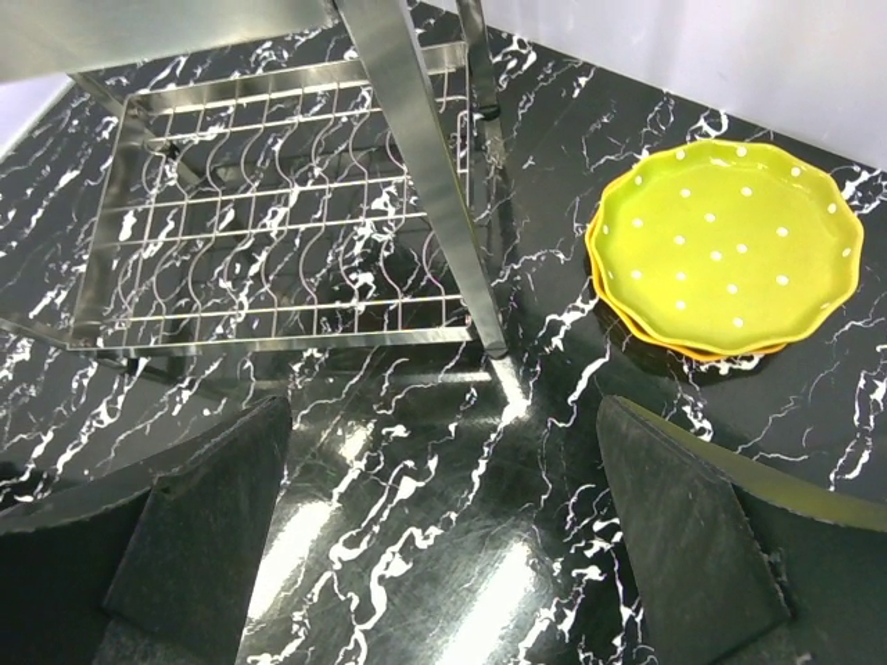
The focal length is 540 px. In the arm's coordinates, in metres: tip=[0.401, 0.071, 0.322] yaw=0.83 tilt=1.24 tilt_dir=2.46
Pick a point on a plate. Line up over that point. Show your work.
Plate: at (725, 243)
Where the gripper would land: (514, 499)
Gap right in the image ≈ 0.182 m
Gap up in the image ≈ 0.192 m
Image right, in the arm's axes = (cos(yaw), sin(yaw)) = (cos(0.83), sin(0.83)) = (0.675, 0.738)
Image up, in the arm's axes = (-sin(yaw), cos(yaw)) = (-0.738, 0.675)
Move = gap right · image right + gap up · image up = 0.182 · (0.675, 0.738) + 0.192 · (-0.738, 0.675) = (-0.019, 0.264) m
Target = tip + move = (0.401, 0.071) + (-0.019, 0.264) = (0.382, 0.335) m
Distance to move = √((-0.019)² + 0.264²) = 0.265 m
Lined up before moving (within 0.02 m)? 0.265 ≥ 0.02, so no
